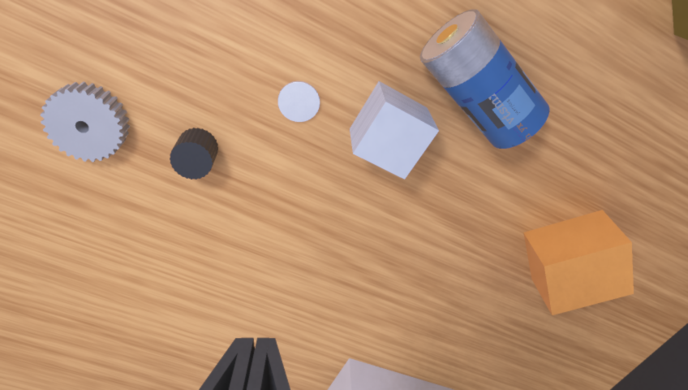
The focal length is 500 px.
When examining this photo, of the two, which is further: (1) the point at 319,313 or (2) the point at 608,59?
(1) the point at 319,313

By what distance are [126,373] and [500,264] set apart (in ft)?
0.892

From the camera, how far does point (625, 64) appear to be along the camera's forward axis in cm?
25.8

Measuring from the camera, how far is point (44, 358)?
34.6cm

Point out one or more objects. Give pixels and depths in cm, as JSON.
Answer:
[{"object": "coin", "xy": [298, 101], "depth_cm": 25.7}, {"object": "block", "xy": [580, 262], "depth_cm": 28.1}, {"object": "cap", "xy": [194, 153], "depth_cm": 25.3}, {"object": "gear", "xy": [85, 121], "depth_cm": 24.8}, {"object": "battery", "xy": [485, 80], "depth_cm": 22.4}, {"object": "cube", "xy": [392, 131], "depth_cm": 23.8}]

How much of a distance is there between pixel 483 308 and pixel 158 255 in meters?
0.216

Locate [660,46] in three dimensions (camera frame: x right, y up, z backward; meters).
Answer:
(0.161, 0.075, -0.254)

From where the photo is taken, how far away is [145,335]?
0.340 meters

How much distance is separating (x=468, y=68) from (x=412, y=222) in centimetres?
10.9

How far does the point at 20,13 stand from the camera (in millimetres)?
232

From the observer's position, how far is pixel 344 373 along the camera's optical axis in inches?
14.07

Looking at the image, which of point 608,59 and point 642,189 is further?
point 642,189

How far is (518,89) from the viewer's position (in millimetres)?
230

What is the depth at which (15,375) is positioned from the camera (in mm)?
354

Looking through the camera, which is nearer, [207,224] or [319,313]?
[207,224]

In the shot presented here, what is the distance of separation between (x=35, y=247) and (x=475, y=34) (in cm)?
27.4

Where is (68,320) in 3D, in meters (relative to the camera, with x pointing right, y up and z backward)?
(-0.182, -0.083, -0.330)

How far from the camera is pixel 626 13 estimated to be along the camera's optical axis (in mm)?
244
